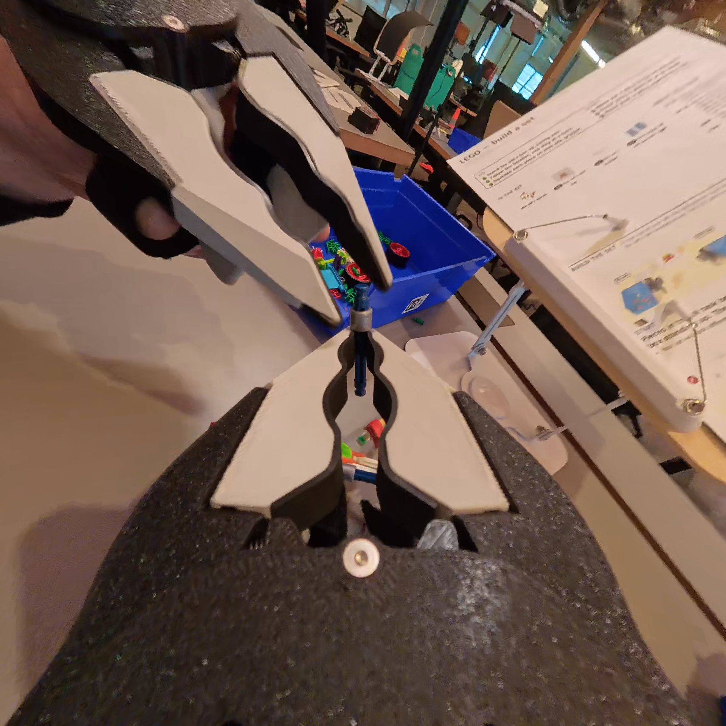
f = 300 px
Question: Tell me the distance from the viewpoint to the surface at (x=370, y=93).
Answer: 2.573 m.

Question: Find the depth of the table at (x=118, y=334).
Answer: 0.261 m.

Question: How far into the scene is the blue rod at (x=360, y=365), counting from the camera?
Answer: 0.137 m.

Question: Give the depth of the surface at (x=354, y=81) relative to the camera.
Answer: 2.431 m.

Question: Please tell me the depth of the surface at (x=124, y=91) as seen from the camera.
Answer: 0.094 m.

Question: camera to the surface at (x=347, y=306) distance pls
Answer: 0.404 m.

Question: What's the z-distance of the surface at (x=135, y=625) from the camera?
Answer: 0.043 m.

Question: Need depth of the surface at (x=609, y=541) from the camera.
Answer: 0.348 m.

